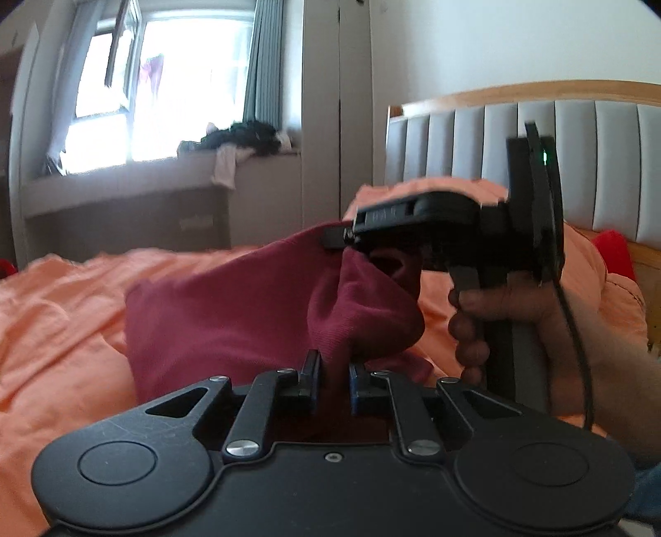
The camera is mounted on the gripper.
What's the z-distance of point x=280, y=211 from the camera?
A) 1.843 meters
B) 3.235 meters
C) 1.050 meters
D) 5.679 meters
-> A
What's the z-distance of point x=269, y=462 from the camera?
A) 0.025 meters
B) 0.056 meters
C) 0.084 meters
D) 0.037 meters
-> B
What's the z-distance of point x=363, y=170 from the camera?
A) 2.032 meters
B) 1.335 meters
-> A
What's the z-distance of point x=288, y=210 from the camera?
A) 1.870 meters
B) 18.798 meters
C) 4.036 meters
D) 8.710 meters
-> A
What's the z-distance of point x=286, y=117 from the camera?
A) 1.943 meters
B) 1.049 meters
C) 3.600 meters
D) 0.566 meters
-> A
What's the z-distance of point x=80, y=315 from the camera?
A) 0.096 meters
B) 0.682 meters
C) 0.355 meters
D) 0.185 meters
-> C
